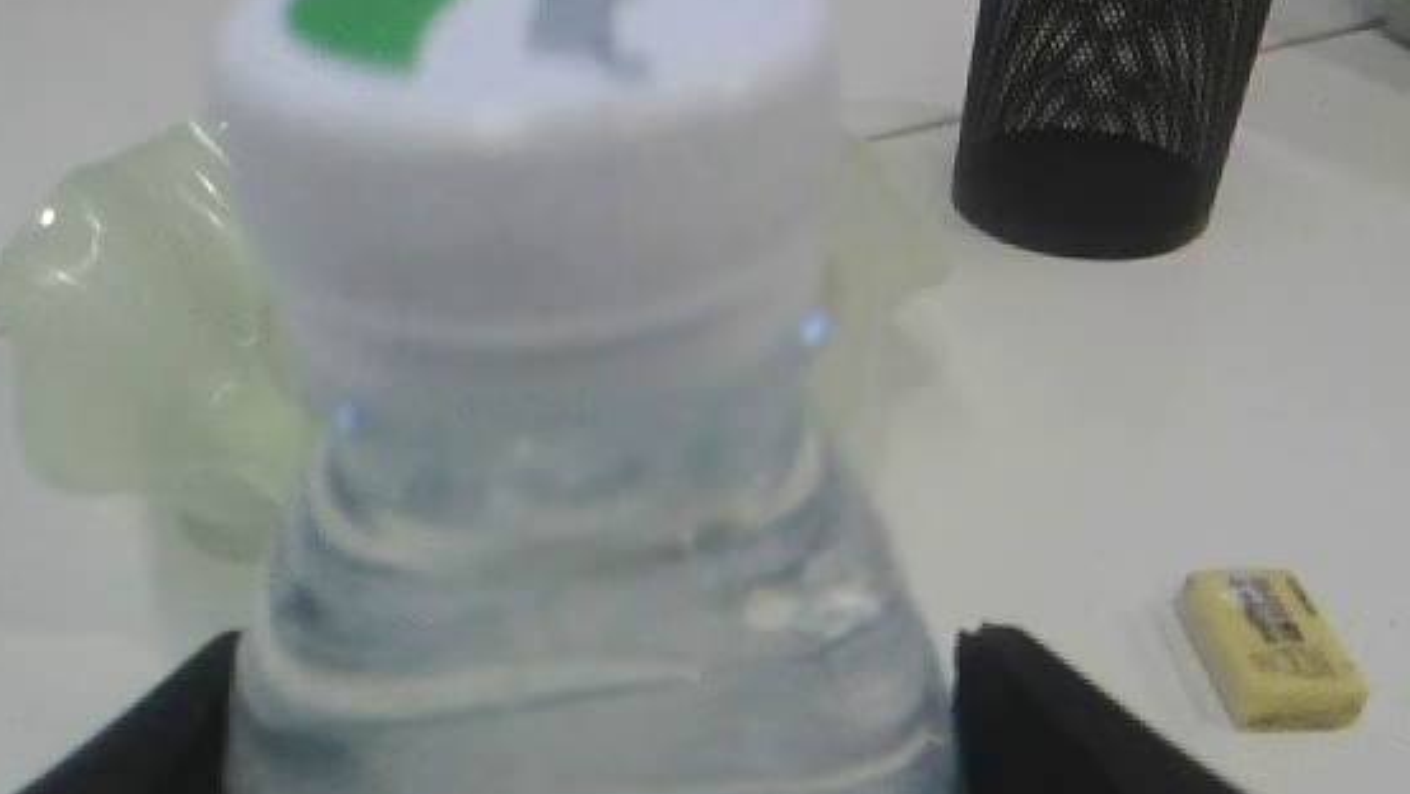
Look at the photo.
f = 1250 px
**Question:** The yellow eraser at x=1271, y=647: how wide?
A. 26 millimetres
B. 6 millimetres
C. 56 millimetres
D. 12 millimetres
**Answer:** A

